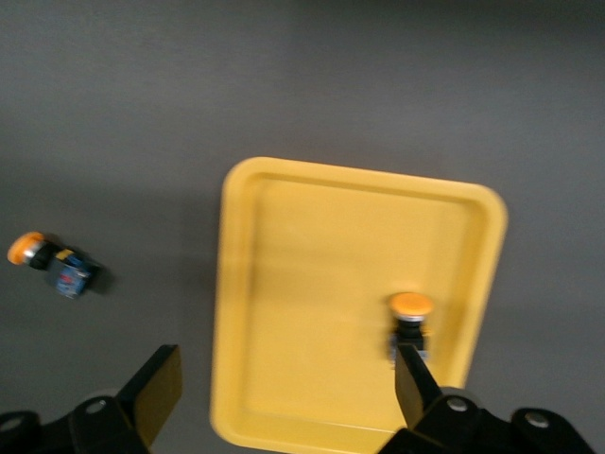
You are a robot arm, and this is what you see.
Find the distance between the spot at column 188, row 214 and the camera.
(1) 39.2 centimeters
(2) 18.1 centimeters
1

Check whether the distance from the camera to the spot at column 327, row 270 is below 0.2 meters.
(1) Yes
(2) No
2

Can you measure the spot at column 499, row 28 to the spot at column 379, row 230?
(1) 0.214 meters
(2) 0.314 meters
1

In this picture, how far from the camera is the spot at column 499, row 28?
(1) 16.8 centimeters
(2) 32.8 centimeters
2

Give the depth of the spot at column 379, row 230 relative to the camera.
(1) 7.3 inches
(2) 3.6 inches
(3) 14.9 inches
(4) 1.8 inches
3

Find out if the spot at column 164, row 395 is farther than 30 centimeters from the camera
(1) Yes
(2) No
2

